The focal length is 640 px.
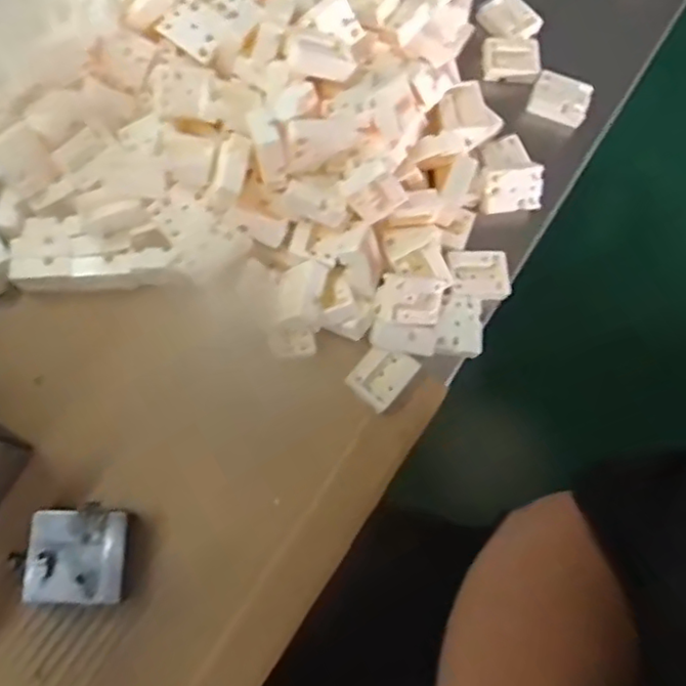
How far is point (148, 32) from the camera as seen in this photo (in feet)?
1.150

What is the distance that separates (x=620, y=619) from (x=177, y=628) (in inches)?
8.39

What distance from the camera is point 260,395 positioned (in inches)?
15.75

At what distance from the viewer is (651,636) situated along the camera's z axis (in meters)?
0.347

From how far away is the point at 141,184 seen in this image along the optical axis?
1.144 ft

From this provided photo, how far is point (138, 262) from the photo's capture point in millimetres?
360

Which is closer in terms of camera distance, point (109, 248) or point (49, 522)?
point (49, 522)

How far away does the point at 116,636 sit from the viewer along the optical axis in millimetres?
340

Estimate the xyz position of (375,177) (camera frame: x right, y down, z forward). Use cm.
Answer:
(1.7, -9.2, 35.3)

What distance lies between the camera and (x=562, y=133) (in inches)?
18.21

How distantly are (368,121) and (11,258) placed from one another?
222mm

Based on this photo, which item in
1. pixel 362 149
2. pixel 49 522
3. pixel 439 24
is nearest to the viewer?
pixel 49 522

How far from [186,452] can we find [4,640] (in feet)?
0.449

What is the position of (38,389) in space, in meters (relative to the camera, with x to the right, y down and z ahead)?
(-0.182, 0.028, 0.366)

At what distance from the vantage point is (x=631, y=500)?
0.354m

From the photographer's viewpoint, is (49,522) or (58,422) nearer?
(49,522)

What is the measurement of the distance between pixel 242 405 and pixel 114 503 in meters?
0.094

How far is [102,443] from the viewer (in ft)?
1.221

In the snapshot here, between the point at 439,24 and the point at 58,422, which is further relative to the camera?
the point at 439,24

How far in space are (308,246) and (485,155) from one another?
0.466ft

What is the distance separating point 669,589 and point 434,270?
0.201 meters

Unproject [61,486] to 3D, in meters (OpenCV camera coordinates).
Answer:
(-0.162, 0.082, 0.356)

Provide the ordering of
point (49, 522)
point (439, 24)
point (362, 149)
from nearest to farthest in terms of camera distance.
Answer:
point (49, 522), point (362, 149), point (439, 24)
